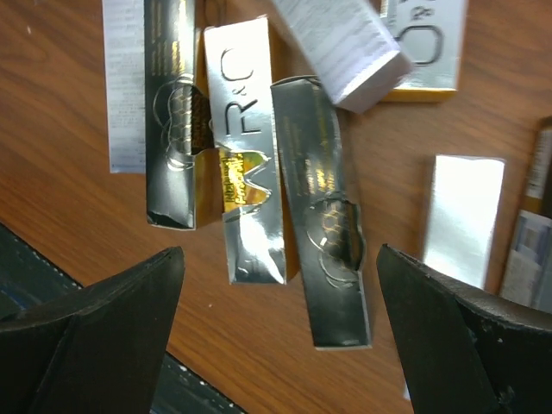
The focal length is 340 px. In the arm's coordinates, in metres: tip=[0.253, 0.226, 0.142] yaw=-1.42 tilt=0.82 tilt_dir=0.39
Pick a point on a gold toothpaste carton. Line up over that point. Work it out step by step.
Gold toothpaste carton: pixel (261, 254)
Spot straight below the gripper: (311, 228)
Gap right in the image ≈ -0.038 m
Gap up in the image ≈ -0.021 m
Image right, in the arm's axes = (cos(yaw), sin(yaw)) = (cos(-1.42), sin(-1.42)) = (0.150, -0.989)
Image up, in the arm's axes = (-sin(yaw), cos(yaw)) = (0.989, 0.150)
Move = gap right × image right + gap up × image up = -0.038 × (0.150, -0.989) + (-0.021) × (0.989, 0.150) = (-0.026, 0.034) m
New position = tip + move = (0.253, 0.226) + (-0.026, 0.034) = (0.227, 0.260) m
Length of the move = √((-0.026)² + 0.034²) = 0.043 m
Lined up to begin with (within 0.02 m)? 0.043 ≥ 0.02, so no
